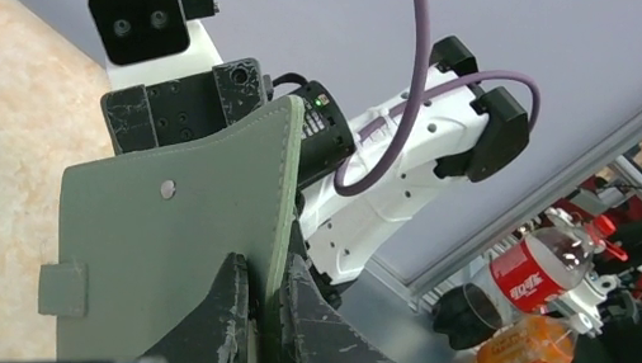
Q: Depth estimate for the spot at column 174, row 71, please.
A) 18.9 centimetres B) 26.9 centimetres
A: B)
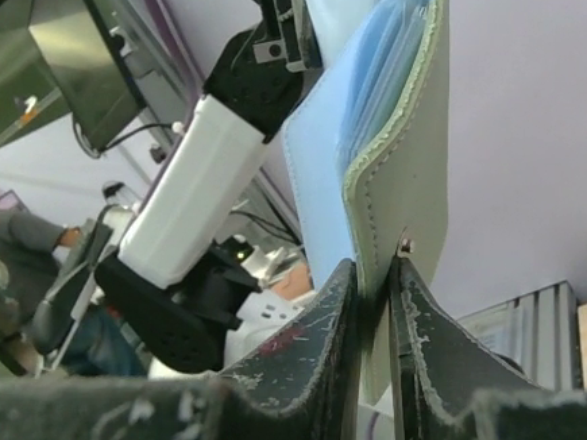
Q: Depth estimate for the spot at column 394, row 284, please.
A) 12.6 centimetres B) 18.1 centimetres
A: A)
